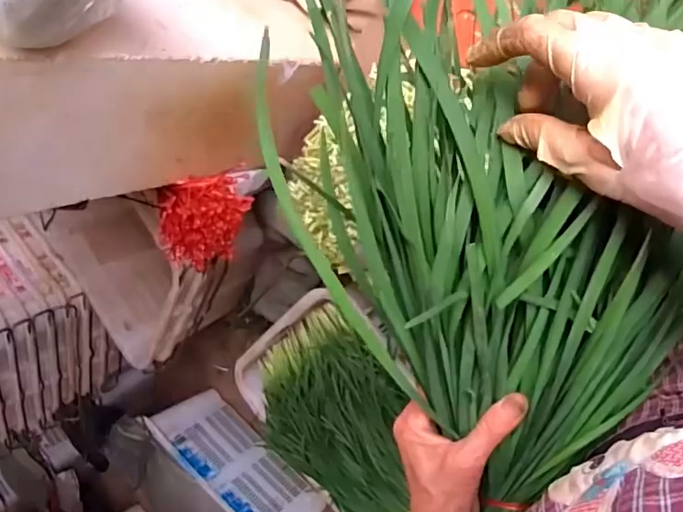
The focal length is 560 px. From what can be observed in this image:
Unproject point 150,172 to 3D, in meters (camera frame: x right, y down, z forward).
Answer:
(-0.352, -0.138, 0.972)

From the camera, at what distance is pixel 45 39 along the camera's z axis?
22.59 inches

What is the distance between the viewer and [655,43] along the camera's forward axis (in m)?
0.20

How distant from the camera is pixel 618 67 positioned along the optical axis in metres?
0.20

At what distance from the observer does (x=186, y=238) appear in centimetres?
101.7

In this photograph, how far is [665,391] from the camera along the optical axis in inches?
13.73

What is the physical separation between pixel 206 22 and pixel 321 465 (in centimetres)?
96.5

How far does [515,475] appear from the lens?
14.41 inches

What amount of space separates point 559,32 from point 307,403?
1115 mm

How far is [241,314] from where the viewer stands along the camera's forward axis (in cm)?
186.0

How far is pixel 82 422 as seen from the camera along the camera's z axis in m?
1.91

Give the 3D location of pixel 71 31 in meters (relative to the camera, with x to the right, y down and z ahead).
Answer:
(-0.351, -0.251, 0.599)

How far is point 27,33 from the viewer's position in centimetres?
54.7

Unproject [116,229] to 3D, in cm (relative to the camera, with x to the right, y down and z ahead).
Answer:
(-76.6, -6.9, 178.9)
